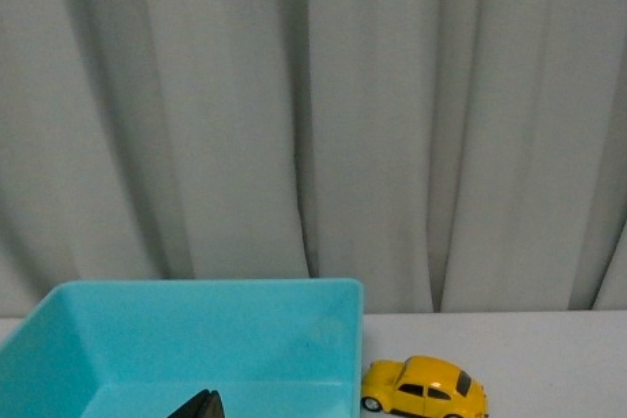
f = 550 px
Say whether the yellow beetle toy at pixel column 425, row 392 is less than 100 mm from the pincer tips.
no

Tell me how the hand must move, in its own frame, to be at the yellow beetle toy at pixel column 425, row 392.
24 mm to the right; 220 mm down; 248 mm forward

